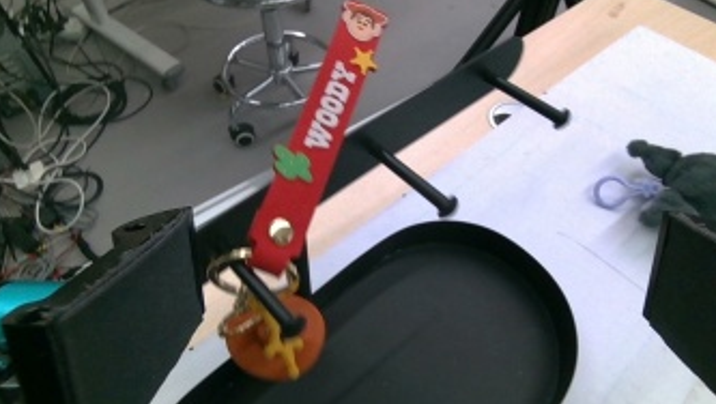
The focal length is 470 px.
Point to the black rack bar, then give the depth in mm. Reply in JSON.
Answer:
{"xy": [459, 82], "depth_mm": 194}

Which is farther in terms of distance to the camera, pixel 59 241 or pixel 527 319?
pixel 59 241

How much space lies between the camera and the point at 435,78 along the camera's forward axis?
1499 millimetres

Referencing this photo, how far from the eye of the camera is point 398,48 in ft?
5.22

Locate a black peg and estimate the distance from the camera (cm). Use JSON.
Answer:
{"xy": [267, 306], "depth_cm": 13.7}

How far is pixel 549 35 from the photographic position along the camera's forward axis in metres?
0.55

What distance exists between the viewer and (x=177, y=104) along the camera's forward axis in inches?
55.09

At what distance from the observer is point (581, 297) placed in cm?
33.9

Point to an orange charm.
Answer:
(276, 338)

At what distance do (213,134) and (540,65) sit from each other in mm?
1012

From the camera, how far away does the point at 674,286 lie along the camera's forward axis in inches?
3.33

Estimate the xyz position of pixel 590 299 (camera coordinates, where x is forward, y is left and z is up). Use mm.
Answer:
(339, -172, -73)

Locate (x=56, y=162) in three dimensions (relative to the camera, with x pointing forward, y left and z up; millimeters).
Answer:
(1245, 786, 104)

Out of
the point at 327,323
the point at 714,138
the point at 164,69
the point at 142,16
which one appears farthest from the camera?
the point at 142,16

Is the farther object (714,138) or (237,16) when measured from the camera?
(237,16)

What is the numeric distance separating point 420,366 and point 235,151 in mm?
1076

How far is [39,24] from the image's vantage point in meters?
1.55

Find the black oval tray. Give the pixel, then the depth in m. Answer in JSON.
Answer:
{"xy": [480, 372], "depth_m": 0.306}

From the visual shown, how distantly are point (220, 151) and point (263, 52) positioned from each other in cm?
38.5

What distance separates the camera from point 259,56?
1.45 meters

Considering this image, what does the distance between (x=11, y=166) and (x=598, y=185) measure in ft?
4.53
